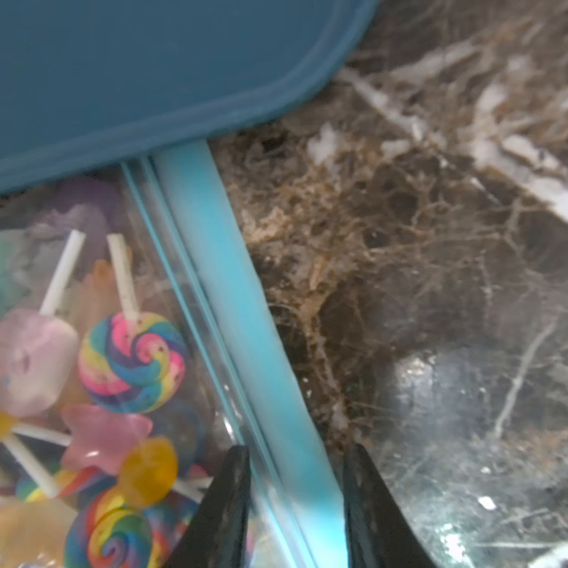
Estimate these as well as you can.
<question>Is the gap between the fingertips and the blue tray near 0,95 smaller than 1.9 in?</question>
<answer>no</answer>
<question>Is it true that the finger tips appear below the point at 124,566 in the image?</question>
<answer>no</answer>
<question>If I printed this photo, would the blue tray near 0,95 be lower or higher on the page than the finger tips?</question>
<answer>higher</answer>
